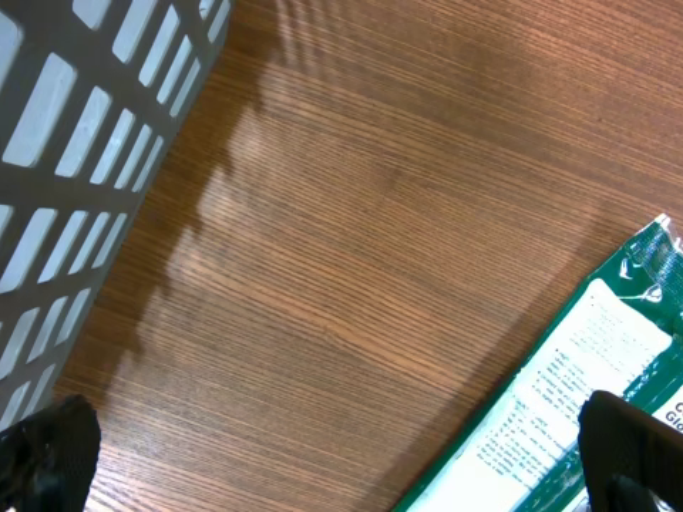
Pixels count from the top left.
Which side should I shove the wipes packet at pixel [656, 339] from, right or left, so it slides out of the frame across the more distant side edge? right
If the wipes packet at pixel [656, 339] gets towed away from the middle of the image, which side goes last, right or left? left
